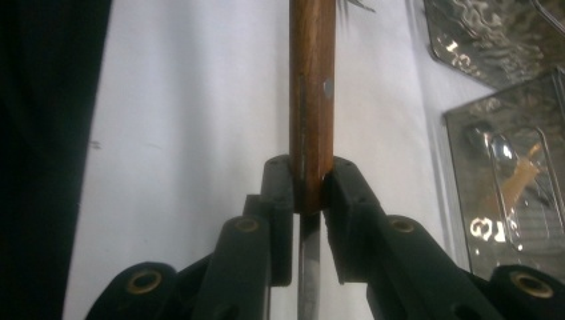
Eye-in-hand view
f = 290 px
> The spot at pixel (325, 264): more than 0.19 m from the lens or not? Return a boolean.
False
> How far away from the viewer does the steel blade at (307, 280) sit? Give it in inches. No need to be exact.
4
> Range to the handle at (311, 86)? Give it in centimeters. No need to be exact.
8
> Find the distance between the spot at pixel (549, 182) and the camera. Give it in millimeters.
181
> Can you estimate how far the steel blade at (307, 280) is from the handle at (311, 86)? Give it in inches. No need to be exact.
2
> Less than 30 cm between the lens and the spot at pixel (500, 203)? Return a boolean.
True
